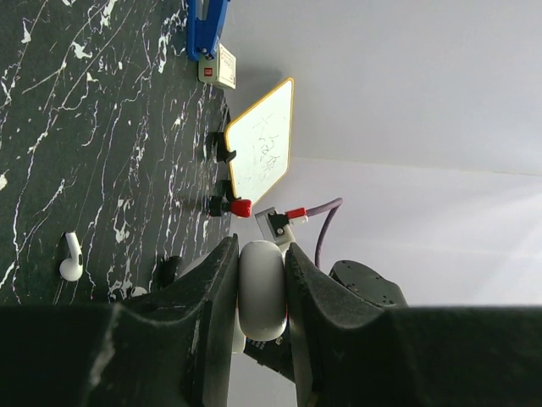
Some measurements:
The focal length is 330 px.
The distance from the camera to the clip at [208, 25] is 0.444 metres.
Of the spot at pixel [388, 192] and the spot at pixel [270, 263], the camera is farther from the spot at pixel [388, 192].
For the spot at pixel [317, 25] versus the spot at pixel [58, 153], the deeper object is the spot at pixel [317, 25].
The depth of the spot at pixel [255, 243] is 0.133 metres.
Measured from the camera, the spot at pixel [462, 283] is 0.807 metres away.
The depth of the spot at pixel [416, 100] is 0.718 metres.
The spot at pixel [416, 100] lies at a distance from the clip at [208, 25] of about 0.490 metres.
